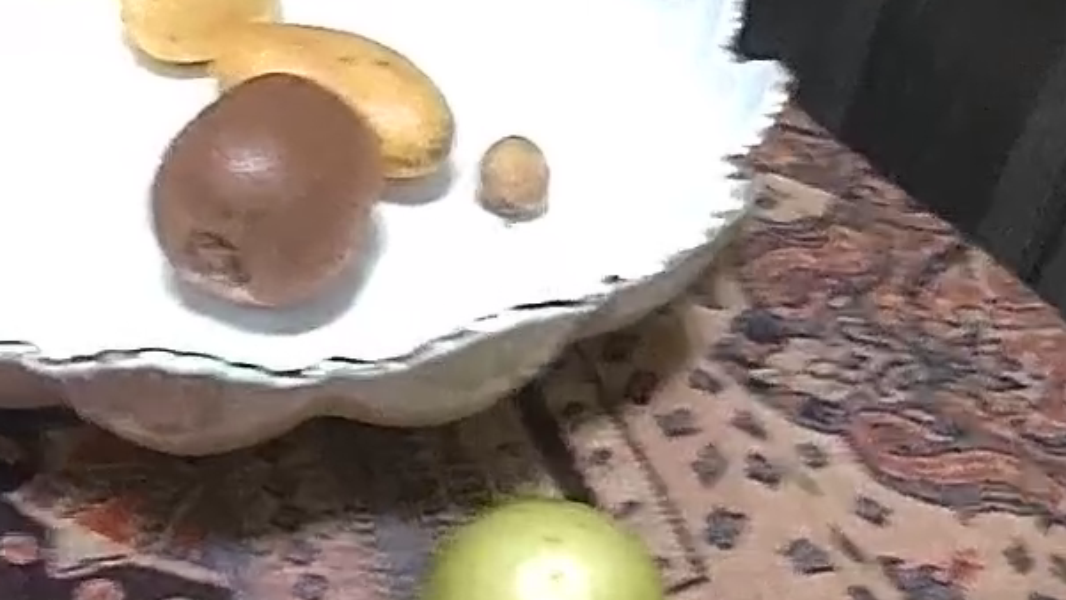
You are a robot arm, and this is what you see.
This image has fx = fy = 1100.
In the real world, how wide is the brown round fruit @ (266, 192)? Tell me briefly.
The brown round fruit @ (266, 192) is roughly 2.0 inches across.
